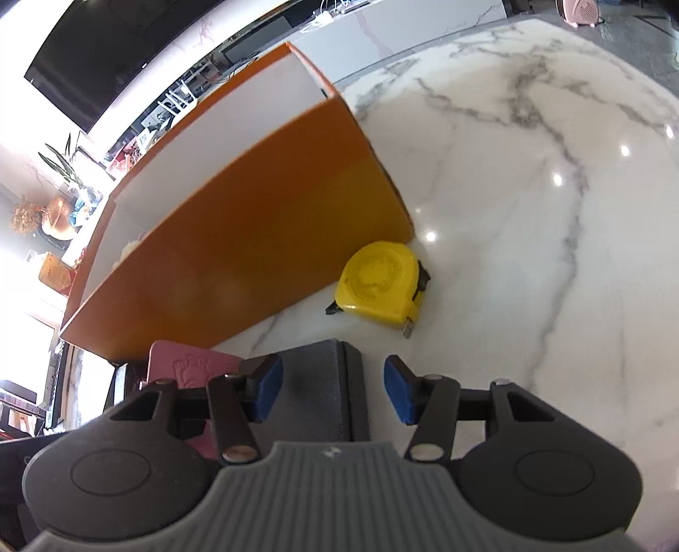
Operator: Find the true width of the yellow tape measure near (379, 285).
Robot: 5.3 cm.
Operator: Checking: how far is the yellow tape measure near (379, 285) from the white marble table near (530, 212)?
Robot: 11.4 cm.
